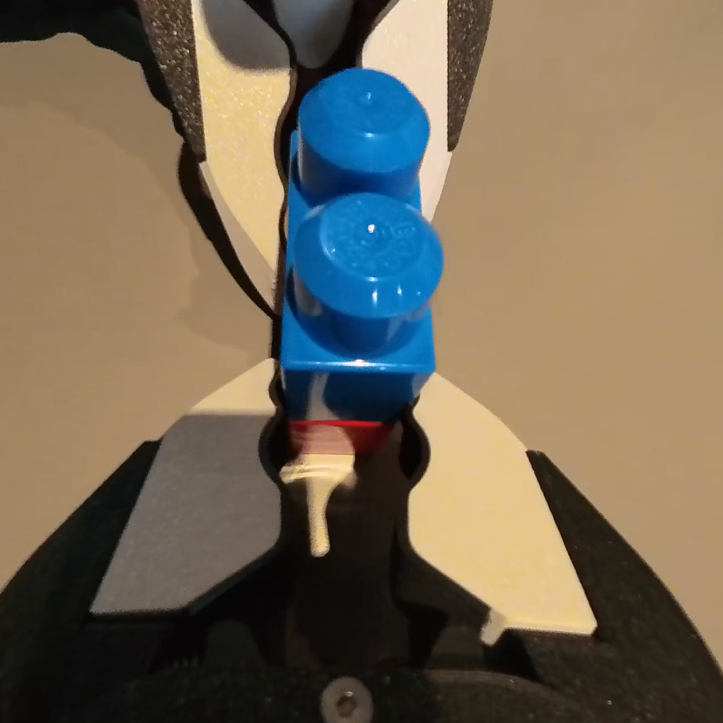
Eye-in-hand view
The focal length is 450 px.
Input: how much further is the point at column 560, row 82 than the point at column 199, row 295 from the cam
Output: 81 mm.
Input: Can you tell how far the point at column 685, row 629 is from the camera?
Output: 59 mm.
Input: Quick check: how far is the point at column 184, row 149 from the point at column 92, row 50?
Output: 76 mm.
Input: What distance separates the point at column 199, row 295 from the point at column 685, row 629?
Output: 170 mm.
